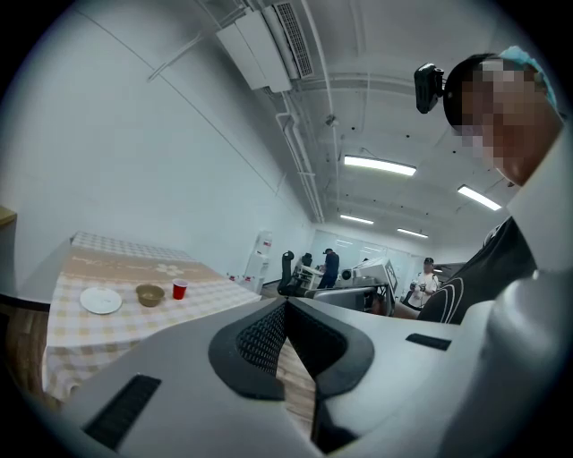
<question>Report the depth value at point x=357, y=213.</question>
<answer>Its depth is about 4.907 m.</answer>
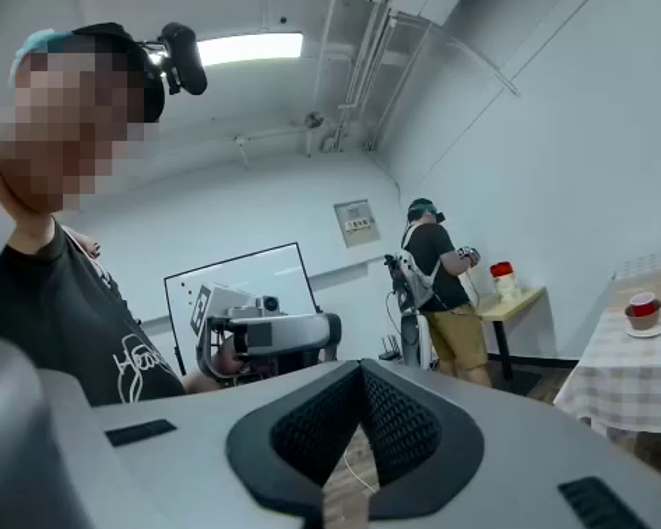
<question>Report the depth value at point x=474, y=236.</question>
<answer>Its depth is about 1.697 m.</answer>
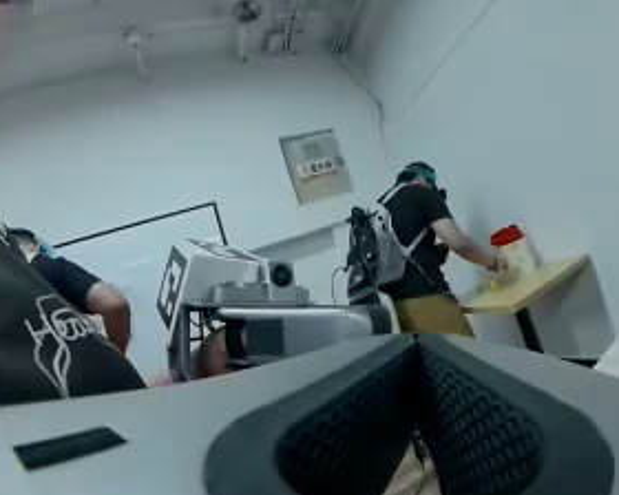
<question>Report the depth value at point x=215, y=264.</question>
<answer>Its depth is about 0.261 m.</answer>
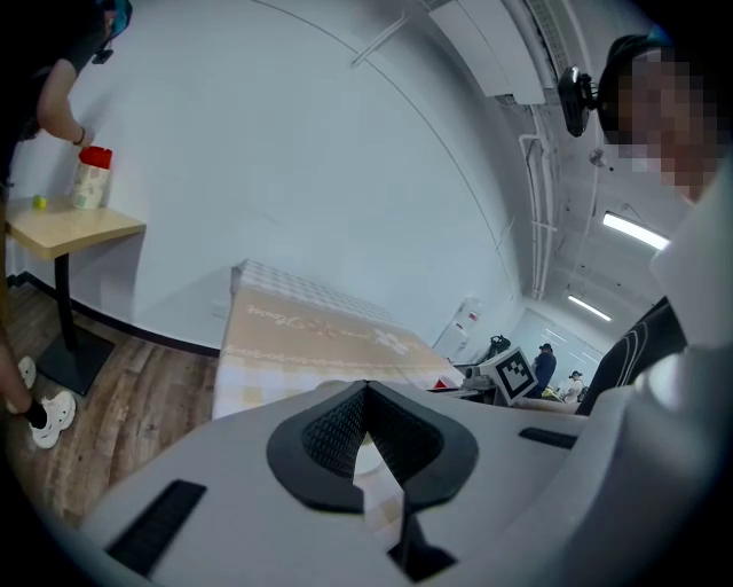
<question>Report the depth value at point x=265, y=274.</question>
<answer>Its depth is about 0.699 m.</answer>
